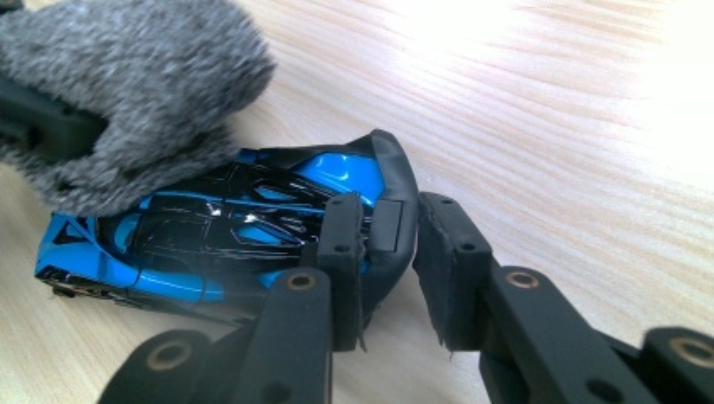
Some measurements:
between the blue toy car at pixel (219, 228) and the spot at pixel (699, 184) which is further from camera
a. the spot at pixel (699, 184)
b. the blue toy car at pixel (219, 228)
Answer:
a
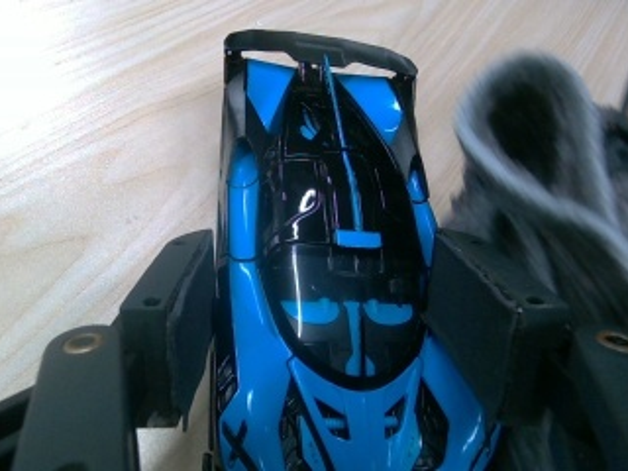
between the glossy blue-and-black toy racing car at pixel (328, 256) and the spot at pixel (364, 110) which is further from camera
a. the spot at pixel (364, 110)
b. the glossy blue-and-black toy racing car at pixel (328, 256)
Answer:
a
